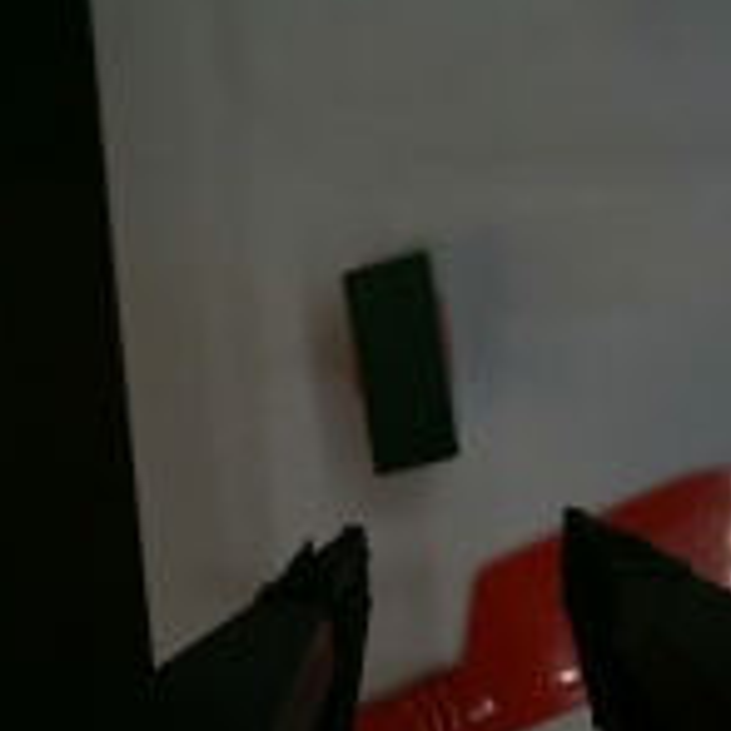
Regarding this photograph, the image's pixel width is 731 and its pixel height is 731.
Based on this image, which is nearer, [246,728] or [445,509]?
[246,728]

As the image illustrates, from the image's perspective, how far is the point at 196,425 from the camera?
0.725 ft

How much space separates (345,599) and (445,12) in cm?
12.6

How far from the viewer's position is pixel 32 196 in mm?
218

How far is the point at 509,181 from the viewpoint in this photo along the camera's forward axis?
8.10 inches

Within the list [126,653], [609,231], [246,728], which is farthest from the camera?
[126,653]

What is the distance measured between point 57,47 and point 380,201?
8.9 centimetres

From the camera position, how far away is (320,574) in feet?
0.389

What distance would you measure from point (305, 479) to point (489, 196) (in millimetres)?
77

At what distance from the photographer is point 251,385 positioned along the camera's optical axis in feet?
0.716

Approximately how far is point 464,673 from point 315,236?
102mm

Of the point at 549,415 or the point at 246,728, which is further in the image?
the point at 549,415

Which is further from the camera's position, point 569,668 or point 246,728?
point 569,668

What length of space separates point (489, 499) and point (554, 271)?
0.165 ft

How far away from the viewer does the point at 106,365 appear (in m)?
0.221

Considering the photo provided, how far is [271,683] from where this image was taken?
0.292 feet

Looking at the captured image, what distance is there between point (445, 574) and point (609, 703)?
0.338ft

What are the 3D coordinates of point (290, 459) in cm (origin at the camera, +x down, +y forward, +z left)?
(2.0, 22.0, 2.1)

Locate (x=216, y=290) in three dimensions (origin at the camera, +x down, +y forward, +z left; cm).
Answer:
(-1.5, 21.6, 4.0)

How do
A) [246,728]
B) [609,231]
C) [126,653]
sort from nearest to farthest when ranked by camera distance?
[246,728] → [609,231] → [126,653]

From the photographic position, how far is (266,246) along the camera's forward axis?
21.4 cm

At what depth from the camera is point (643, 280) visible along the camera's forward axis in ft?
0.672

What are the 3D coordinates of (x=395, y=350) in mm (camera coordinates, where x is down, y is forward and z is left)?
(-2, 177, -7)
